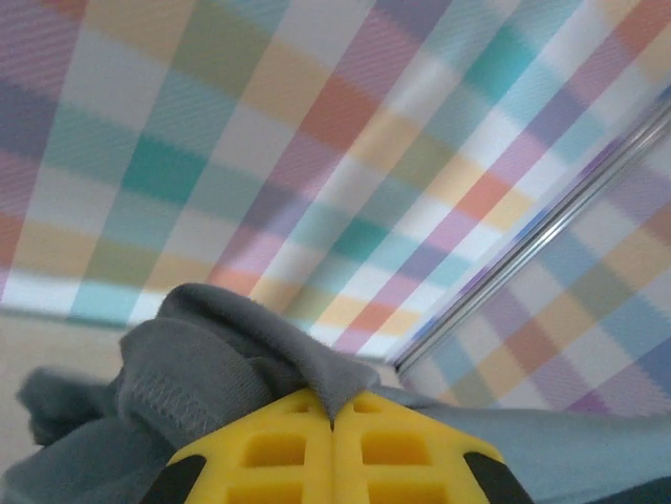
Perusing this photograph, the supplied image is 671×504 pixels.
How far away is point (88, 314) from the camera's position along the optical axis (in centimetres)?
65.8

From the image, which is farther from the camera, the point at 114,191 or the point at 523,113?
the point at 523,113

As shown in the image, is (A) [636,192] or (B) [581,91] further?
(A) [636,192]

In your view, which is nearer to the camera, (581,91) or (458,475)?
(458,475)

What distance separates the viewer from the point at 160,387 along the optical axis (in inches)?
3.45

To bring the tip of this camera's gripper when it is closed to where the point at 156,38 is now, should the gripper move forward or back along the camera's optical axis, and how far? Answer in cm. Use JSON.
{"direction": "forward", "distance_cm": 34.4}

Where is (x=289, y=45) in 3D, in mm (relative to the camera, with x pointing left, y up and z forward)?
(47, 245, 483)

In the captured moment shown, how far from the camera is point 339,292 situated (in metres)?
0.82

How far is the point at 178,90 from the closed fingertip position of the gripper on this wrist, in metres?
0.48

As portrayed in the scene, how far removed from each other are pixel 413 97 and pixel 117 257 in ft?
1.60

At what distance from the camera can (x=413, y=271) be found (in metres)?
0.85

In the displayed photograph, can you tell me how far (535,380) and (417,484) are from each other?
35.58 inches

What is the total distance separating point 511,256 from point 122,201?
2.535ft

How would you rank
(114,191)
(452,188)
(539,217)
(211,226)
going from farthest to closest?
(539,217) → (452,188) → (211,226) → (114,191)

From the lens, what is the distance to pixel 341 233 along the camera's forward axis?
71.7cm

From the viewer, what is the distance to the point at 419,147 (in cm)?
64.4

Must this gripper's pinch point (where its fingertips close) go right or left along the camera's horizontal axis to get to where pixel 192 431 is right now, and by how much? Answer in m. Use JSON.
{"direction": "left", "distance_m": 0.029}

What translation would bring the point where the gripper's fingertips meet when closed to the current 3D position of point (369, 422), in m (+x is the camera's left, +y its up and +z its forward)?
(-0.006, 0.005, -0.020)

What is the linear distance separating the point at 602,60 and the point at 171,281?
76.7 cm

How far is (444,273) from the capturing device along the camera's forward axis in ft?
2.93

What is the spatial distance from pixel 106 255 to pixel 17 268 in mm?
114

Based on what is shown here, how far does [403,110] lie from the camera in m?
0.59

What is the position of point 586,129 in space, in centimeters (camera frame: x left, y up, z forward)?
(-45.9, 22.1, 72.7)

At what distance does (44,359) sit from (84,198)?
238 millimetres

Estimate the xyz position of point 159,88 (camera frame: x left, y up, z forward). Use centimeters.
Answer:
(19.6, 19.0, 47.2)

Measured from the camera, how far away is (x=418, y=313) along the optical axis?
0.97 meters

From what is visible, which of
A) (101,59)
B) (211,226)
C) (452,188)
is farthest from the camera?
(452,188)
